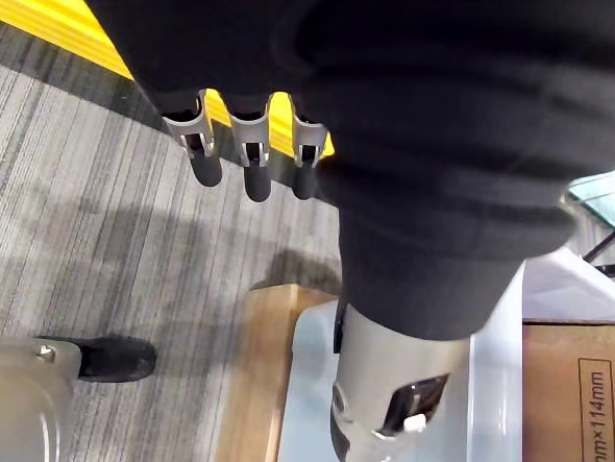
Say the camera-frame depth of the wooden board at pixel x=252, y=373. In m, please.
Estimated at 0.608 m.
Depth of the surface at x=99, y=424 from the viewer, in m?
Approximately 0.486 m.
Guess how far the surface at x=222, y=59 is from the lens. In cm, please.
The camera is 6.7 cm from the surface at x=222, y=59.
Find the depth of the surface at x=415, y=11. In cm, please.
Looks like 4.3 cm.
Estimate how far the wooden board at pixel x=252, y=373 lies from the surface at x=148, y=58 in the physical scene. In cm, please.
Around 62.6 cm.
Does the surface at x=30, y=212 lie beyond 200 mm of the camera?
yes
